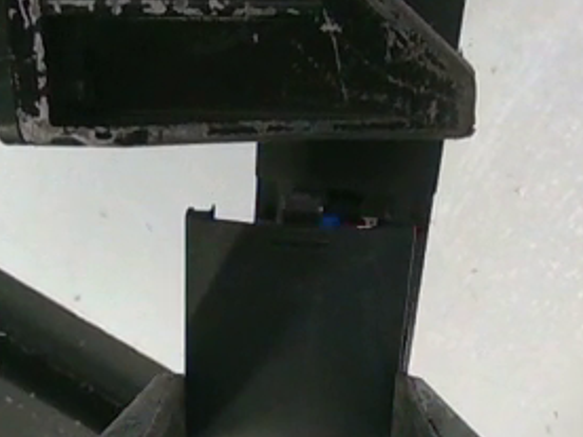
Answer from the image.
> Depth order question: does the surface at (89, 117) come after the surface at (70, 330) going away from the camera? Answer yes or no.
No
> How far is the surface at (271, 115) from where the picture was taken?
3.9 inches
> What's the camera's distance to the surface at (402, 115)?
4.1 inches
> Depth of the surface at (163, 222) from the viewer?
12.5 inches
